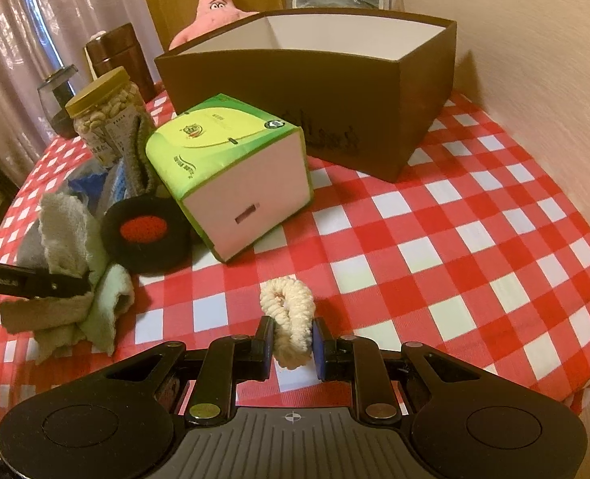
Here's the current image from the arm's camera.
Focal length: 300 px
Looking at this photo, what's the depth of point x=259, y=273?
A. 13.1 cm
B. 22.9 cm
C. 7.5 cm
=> B.
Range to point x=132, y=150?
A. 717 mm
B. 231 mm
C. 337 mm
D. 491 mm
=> B.
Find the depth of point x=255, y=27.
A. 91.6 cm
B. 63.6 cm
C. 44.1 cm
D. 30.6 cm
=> C.
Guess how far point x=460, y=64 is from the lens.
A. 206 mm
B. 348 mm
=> B.
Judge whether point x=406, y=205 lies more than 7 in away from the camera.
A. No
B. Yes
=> B.
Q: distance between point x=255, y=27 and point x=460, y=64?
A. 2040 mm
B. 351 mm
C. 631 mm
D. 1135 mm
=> B.
